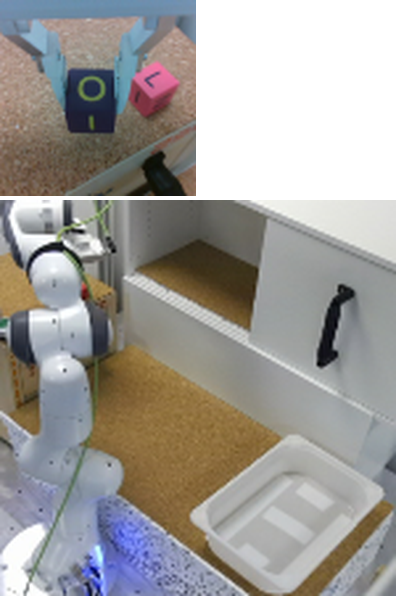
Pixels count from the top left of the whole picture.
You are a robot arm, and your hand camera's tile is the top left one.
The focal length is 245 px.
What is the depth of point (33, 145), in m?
0.226
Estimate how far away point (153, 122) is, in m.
0.244
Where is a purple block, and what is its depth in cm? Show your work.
Position in the image: (92, 101)
Edge pixels: (66, 100), (113, 100)
Apparent span = 113 − 66 = 47 px
Actual span ≈ 3.3 cm
Depth = focal length × actual span / apparent span = 245 × 3.3 / 47 = 17.2 cm
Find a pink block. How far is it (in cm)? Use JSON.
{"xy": [150, 87], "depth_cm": 22.5}
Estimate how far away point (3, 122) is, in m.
0.238
